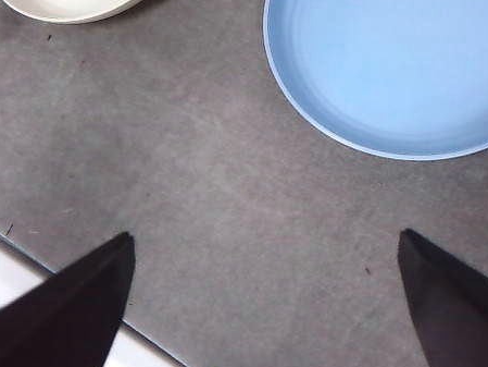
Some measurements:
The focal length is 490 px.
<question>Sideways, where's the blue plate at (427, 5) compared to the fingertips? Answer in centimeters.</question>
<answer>My estimate is 11.1 centimetres to the right.</answer>
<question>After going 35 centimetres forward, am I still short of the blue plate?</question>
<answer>No.</answer>
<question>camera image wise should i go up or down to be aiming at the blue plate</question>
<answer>Should be up.</answer>
